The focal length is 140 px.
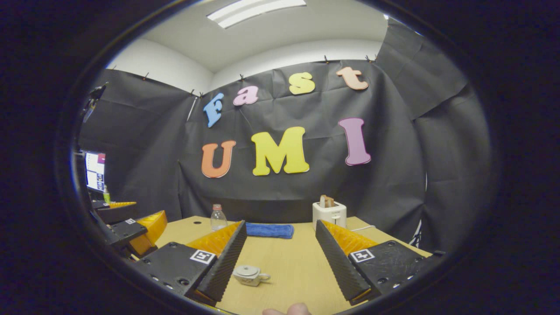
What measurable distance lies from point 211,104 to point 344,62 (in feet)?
4.493

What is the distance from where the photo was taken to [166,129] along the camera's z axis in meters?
0.959

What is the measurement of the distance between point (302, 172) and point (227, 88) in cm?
124.0

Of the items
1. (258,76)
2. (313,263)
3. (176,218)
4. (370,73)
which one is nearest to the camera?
(313,263)

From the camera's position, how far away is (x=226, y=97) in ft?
3.798

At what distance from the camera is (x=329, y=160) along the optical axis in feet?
2.435

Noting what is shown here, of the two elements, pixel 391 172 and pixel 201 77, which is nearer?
pixel 391 172

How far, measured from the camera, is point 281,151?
86.1cm

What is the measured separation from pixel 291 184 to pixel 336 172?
0.270 meters

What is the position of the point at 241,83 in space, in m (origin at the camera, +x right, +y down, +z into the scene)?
(-0.393, -0.880, 1.156)

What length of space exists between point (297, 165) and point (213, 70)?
9.817ft

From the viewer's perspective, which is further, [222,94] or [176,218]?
[222,94]

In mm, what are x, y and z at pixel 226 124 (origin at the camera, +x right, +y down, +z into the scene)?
(-447, -340, 1056)

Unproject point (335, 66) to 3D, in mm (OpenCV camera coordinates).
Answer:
(483, -958, 889)

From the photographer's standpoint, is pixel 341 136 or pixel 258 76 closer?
pixel 341 136

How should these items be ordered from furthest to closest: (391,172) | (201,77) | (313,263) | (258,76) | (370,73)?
(201,77) > (258,76) > (370,73) > (391,172) > (313,263)

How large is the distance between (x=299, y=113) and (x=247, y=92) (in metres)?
0.570

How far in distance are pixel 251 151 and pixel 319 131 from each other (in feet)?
1.538

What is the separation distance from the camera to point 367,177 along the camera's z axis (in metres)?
0.663

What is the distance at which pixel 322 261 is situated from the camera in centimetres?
32.6

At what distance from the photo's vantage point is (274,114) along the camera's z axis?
3.083 feet

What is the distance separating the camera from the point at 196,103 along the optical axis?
4.191 ft

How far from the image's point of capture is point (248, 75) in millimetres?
1242
